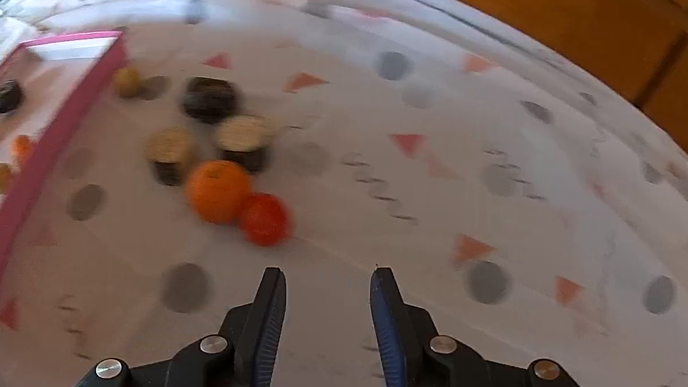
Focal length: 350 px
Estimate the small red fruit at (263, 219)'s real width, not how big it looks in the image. 2.9 cm
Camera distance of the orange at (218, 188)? 19.5 cm
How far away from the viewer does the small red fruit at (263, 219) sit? 19.6 cm
